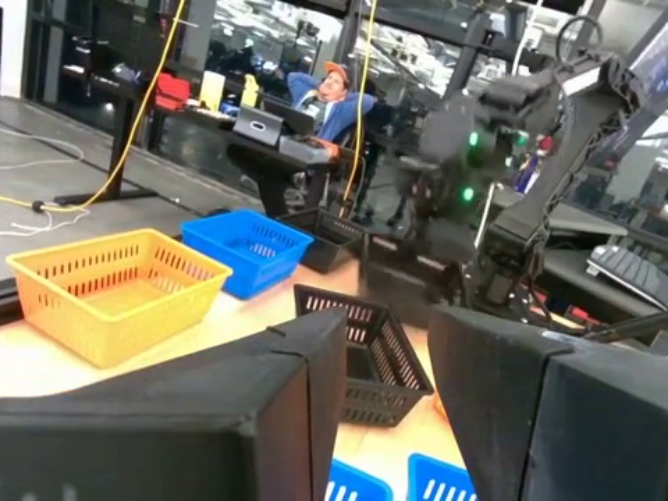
Q1. What depth would a depth sensor at the camera report for the surface at 36,157?
A1. 2.9 meters

Q2. What depth would a depth sensor at the camera report for the surface at 74,331?
A2. 0.4 meters

Q3. What depth would a depth sensor at the camera report for the surface at 54,54?
A3. 3.6 meters

Q4. What depth would a depth sensor at the camera report for the surface at 237,241?
A4. 0.6 meters

Q5. What depth would a depth sensor at the camera report for the surface at 167,251?
A5. 0.5 meters

Q6. What depth would a depth sensor at the camera report for the surface at 185,171?
A6. 3.5 meters

Q7. In this picture, how far from the camera is the surface at 28,145?
A7. 3.1 meters

Q8. Please determine how far apart the surface at 28,145 and the surface at 74,331 are.
A8. 3.4 meters

